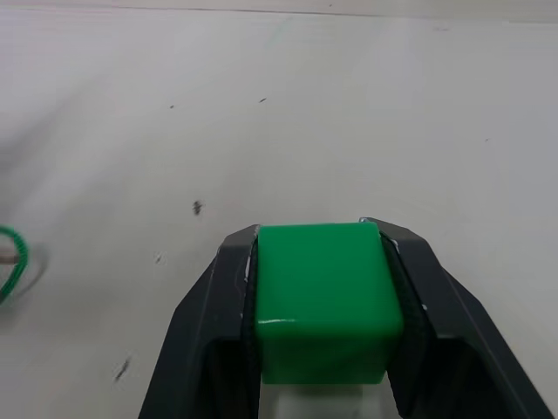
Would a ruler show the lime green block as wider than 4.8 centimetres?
No.
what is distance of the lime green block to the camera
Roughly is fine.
It's roughly 6 centimetres from the lens.
